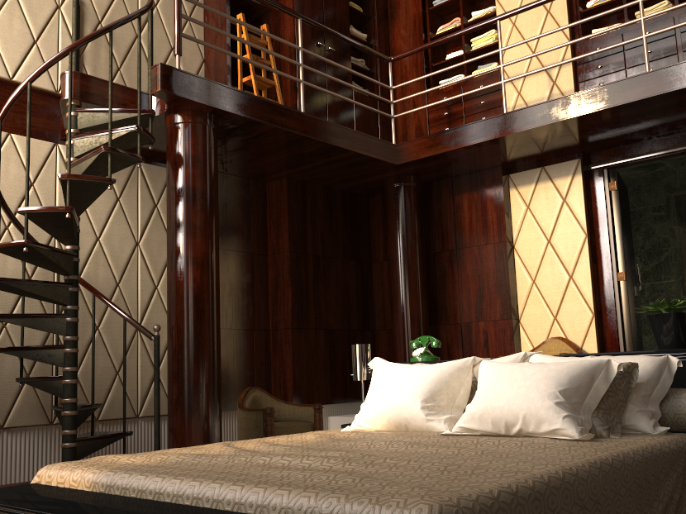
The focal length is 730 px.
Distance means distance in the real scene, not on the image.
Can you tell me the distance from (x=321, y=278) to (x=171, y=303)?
201 cm

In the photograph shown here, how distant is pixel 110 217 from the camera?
16.1 feet

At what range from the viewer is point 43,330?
3.92 meters

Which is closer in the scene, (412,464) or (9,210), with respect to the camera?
(412,464)

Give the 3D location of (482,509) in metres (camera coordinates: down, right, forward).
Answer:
(0.48, 0.26, 1.38)

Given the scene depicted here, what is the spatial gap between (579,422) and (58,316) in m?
2.82

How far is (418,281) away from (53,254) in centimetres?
298

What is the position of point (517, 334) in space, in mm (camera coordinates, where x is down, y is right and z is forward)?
(598, 1351, 5674)

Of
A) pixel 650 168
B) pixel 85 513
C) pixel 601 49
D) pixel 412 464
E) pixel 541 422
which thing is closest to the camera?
pixel 85 513

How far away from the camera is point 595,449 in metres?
2.01

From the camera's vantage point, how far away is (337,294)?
619 centimetres

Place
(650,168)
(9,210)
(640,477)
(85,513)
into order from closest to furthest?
(85,513)
(640,477)
(9,210)
(650,168)

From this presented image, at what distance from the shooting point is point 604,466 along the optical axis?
185 centimetres

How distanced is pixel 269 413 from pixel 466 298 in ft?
6.77

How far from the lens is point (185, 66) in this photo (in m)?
5.58

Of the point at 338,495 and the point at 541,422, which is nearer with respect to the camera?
the point at 338,495

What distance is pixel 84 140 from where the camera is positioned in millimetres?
4105

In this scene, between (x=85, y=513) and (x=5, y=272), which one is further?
(x=5, y=272)

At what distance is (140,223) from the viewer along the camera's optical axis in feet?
16.6

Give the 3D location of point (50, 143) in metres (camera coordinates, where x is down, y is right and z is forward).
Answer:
(-0.72, -1.86, 4.65)

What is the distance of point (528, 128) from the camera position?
4987 millimetres

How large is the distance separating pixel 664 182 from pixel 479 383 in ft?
15.8

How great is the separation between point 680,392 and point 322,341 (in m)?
3.60
